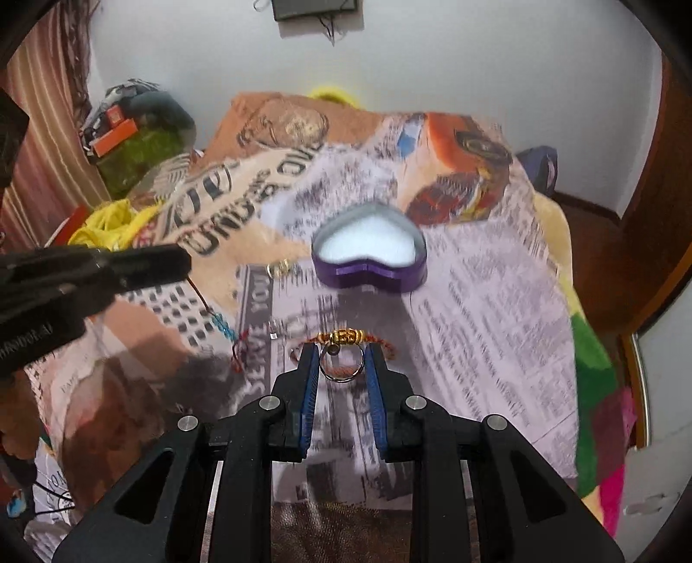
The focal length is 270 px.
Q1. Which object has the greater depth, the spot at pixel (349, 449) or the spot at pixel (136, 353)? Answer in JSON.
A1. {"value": "spot at pixel (136, 353)"}

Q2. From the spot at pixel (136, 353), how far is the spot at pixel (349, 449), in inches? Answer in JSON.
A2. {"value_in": 6.7}

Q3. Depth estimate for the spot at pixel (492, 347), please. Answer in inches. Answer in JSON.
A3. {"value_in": 6.9}

